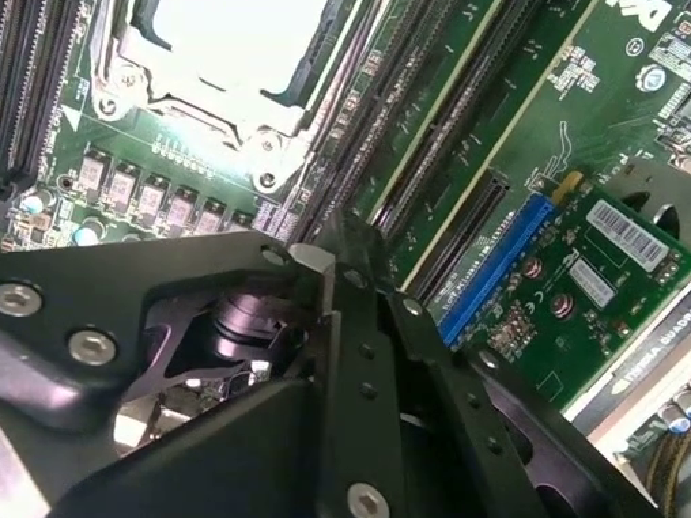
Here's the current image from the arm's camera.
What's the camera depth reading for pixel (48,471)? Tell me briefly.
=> In this image, the depth of pixel (48,471) is roughly 6.0 centimetres.
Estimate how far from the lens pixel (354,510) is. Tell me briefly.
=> The camera is separated from pixel (354,510) by 6.2 centimetres.
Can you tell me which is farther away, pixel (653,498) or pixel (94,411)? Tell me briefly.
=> Of pixel (653,498) and pixel (94,411), the one sitting further away is pixel (653,498).
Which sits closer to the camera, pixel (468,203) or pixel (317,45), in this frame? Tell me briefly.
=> Checking pixel (468,203) against pixel (317,45), the one with less depth is pixel (317,45).
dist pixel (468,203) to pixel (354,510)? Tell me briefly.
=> The straight-line distance between pixel (468,203) and pixel (354,510) is 13.6 centimetres.
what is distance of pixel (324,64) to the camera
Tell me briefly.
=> From the viewpoint of this photo, pixel (324,64) is 16.2 centimetres away.
